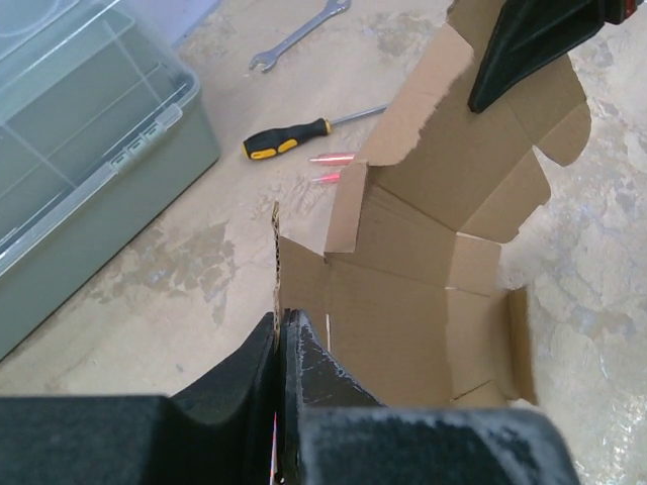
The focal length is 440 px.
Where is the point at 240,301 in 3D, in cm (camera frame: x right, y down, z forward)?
(-8.3, 5.9, 42.8)

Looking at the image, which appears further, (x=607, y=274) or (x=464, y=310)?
(x=607, y=274)

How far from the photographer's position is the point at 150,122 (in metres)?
0.409

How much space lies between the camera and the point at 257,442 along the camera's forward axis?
0.269 ft

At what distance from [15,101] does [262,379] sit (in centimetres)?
34.3

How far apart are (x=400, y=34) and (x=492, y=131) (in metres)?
0.345

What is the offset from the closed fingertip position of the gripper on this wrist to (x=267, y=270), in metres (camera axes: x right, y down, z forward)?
(-0.045, 0.003, 0.292)

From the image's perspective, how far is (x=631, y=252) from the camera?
386 mm

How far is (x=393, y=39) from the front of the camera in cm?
56.5

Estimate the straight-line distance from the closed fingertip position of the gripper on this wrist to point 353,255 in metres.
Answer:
0.096

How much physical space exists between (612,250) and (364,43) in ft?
1.248

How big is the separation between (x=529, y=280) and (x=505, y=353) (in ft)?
0.268

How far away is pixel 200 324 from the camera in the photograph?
424 millimetres

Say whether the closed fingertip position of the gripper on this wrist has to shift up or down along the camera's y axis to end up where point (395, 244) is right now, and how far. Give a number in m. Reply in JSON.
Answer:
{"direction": "up", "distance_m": 0.025}

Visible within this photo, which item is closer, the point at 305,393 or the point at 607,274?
the point at 305,393

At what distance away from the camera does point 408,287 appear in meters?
0.275

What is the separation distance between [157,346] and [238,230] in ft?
0.469

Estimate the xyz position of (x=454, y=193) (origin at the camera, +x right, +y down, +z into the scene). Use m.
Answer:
(0.086, -0.032, 0.290)

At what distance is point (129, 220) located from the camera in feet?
1.505

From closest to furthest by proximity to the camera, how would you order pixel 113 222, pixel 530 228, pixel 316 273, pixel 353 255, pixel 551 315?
pixel 316 273 < pixel 353 255 < pixel 551 315 < pixel 530 228 < pixel 113 222

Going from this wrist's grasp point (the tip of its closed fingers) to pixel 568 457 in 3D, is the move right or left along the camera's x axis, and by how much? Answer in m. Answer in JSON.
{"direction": "right", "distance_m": 0.031}

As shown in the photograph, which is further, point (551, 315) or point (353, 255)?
point (551, 315)

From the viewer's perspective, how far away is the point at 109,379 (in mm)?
414

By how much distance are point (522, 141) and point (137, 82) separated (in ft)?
1.051

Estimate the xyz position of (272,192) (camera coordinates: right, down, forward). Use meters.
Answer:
(-0.057, -0.056, 0.484)

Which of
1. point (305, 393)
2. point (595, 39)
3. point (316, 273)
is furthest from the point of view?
point (595, 39)

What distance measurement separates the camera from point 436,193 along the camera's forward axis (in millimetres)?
280
